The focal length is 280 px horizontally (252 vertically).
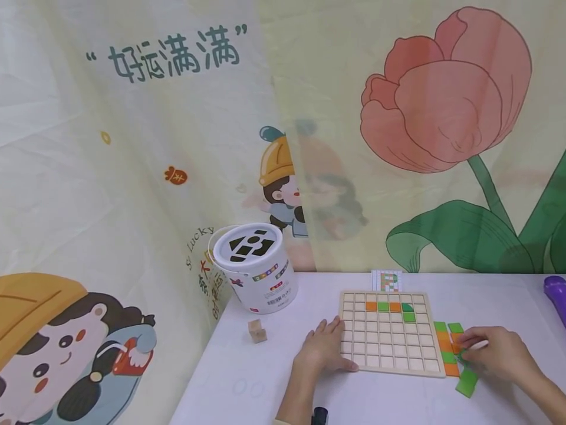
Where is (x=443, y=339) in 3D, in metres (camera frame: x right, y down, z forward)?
(0.353, 0.311, 0.585)

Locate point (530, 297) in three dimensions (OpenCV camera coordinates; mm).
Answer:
(590, 224, 617)

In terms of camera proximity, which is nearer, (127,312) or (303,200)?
(127,312)

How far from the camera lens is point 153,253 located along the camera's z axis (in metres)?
0.61

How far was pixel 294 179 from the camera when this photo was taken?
687 millimetres

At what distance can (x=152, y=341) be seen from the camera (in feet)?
1.92

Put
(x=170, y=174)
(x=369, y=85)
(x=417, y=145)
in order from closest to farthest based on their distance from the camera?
(x=369, y=85), (x=417, y=145), (x=170, y=174)

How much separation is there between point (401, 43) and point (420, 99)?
0.11m

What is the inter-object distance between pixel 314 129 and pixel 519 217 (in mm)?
523

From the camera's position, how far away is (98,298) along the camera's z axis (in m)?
0.49

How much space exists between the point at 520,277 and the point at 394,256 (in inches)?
12.50

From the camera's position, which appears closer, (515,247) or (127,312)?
(127,312)

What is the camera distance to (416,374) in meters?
0.54

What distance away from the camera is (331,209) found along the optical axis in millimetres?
698

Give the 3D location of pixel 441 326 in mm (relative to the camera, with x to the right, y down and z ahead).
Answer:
(364, 291, 611)

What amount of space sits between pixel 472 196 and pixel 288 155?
0.43m

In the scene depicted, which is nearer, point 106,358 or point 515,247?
point 106,358

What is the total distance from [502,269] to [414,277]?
9.22 inches

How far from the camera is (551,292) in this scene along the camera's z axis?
0.59 m

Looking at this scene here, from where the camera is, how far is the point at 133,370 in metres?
0.54

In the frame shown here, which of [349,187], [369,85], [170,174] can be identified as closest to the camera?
[369,85]

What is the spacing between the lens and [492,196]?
590mm

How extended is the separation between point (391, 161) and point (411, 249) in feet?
0.96
